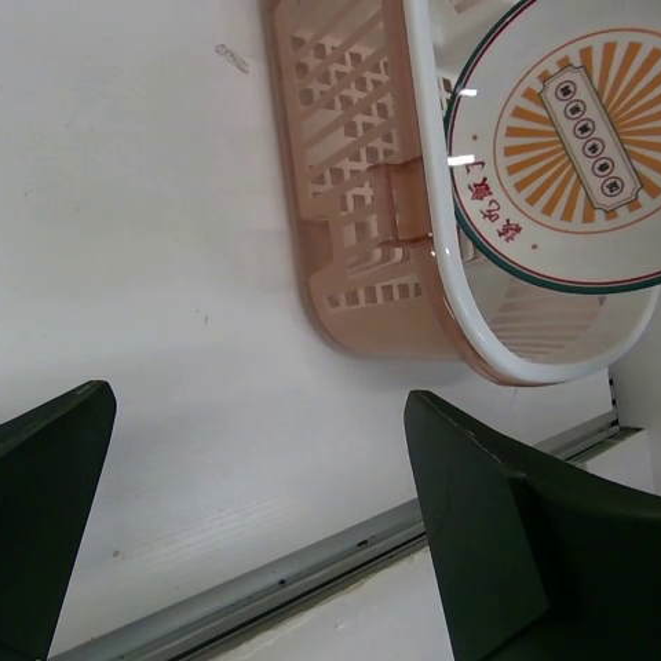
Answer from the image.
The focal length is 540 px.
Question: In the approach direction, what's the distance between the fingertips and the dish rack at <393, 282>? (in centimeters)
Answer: roughly 15.5 cm

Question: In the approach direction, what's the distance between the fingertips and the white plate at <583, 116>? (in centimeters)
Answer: roughly 24.0 cm

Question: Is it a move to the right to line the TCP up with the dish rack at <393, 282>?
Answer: yes

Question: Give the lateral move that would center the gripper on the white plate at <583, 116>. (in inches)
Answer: 7.7 in to the right

